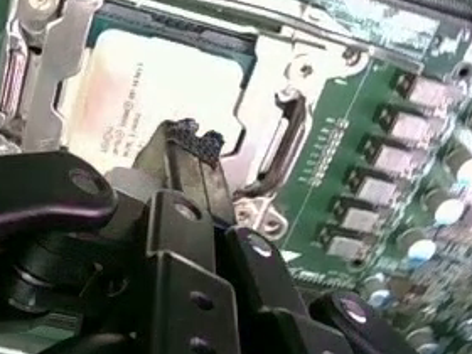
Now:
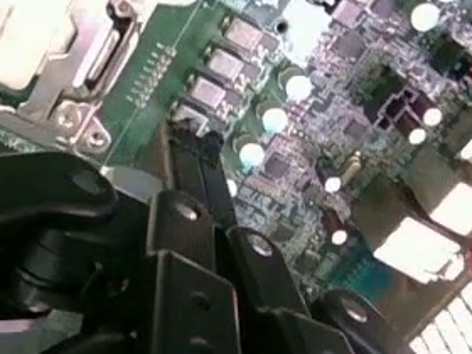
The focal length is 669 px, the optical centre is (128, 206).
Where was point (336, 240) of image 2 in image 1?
out of view
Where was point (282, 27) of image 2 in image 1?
[465, 72]
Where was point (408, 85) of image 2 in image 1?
out of view
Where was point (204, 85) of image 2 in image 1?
[389, 152]
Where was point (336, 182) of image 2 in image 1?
out of view
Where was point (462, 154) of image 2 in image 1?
out of view
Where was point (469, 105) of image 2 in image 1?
out of view
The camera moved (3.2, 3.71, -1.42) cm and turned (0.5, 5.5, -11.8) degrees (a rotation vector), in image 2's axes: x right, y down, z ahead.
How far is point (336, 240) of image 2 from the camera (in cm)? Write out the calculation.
Same point in image 1: out of view, so can't triangulate
Depth ~ 22.6 cm
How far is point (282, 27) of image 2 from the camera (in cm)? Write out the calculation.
Same point in image 1: (465, 72)
Lens distortion: small
Without the rotation = (465, 72) rotated by (-0.5, -5.5, 11.8) degrees = (406, 146)
Shift in x = 406 - 282 = 124 px
Pixels from centre = 406 - 128 = 278 px
Depth = (focal length * move right - pixels from centre * move ahead) / shift = (669 * 3.2 - 278 * (-1.42)) / 124 = (2140.8 - (-394.76)) / 124 = 2535.56 / 124 = 20.4 cm
